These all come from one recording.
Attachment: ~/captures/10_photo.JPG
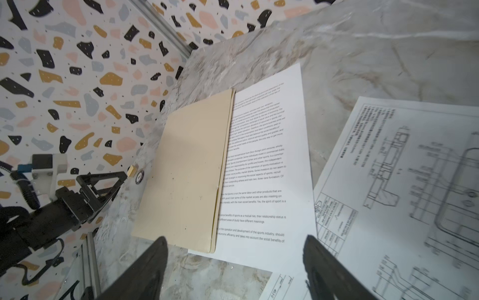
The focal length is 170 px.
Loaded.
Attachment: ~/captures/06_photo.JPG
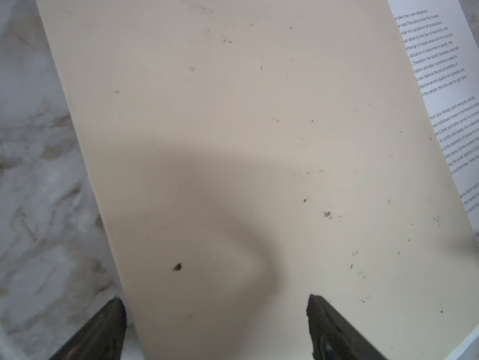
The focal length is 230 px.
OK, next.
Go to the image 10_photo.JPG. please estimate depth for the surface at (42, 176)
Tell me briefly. About 12.0 inches from the camera.
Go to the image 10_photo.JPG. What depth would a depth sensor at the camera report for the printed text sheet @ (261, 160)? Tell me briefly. Around 10.4 inches.
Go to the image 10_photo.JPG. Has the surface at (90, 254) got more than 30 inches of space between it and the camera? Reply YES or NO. NO
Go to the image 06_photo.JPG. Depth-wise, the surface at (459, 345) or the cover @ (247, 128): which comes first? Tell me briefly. the cover @ (247, 128)
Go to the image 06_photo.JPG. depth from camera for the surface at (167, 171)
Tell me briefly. Close to 4.1 inches.
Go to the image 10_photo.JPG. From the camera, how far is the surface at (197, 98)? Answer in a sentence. It's about 18.8 inches away.
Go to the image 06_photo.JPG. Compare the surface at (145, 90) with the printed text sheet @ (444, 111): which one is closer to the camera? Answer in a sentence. The surface at (145, 90) is nearer.
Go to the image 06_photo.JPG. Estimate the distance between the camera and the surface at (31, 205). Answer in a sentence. That's 3.7 inches.
